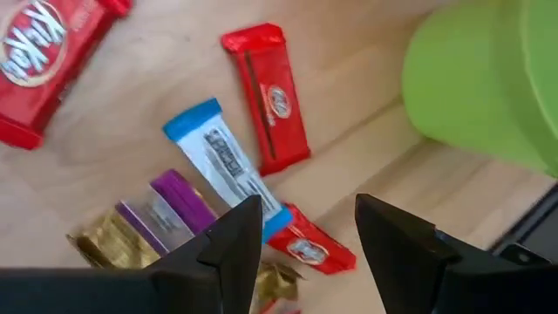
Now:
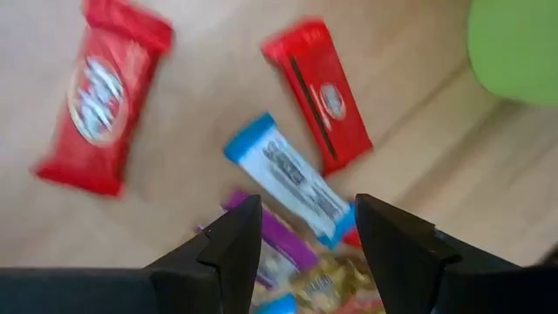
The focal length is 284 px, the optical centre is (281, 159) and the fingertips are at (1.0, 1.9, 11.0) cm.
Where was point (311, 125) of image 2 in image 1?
[256, 121]
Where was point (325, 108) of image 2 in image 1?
[272, 108]
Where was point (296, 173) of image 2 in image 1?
[235, 164]
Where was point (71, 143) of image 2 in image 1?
out of view
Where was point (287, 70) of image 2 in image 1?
[241, 64]
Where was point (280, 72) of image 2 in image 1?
[233, 65]
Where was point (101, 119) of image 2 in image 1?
[32, 63]
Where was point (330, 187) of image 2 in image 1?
[266, 185]
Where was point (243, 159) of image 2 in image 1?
[183, 139]
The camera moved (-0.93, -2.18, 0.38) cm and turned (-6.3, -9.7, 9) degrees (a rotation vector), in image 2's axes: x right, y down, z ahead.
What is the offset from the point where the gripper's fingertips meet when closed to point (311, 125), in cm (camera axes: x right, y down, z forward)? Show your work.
In image 1: (256, 121)
Lens distortion: small
With the camera's turn undone = (256, 121) rotated by (6.3, 9.7, -9) degrees = (296, 89)
Shift in y = 89 - 125 = -36 px
Pixels from centre = 89 - 159 = -70 px
Depth = (focal length * move down - pixels from centre * move ahead) / shift = (284 * (-2.18) - (-70) * 0.38) / (-36) = (-619.12 - (-26.6)) / (-36) = -592.52 / (-36) = 16.5 cm
Right of the camera = (x - centre x) * depth / focal length = (311 - 281) * 16.5 / 284 = 1.7 cm
Down from the camera = (y - centre y) * depth / focal length = (125 - 159) * 16.5 / 284 = -2.0 cm
Offset = (right, down, depth) - fingertips = (1.7, -2.0, 16.5) - (1.0, 1.9, 11.0) = (0.7, -3.9, 5.5) cm
Between the fingers? no
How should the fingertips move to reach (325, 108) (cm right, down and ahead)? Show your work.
In image 1: (272, 108)
Lens distortion: small
With the camera's turn undone = (272, 108) rotated by (6.3, 9.7, -9) degrees = (310, 73)
Shift in y = 73 - 108 = -35 px
Pixels from centre = 73 - 159 = -86 px
Depth = (focal length * move down - pixels from centre * move ahead) / shift = (284 * (-2.18) - (-86) * 0.38) / (-35) = (-619.12 - (-32.68)) / (-35) = -586.44 / (-35) = 16.8 cm
Right of the camera = (x - centre x) * depth / focal length = (325 - 281) * 16.8 / 284 = 2.6 cm
Down from the camera = (y - centre y) * depth / focal length = (108 - 159) * 16.8 / 284 = -3.0 cm
Offset = (right, down, depth) - fingertips = (2.6, -3.0, 16.8) - (1.0, 1.9, 11.0) = (1.6, -4.9, 5.8) cm
Between the fingers? no
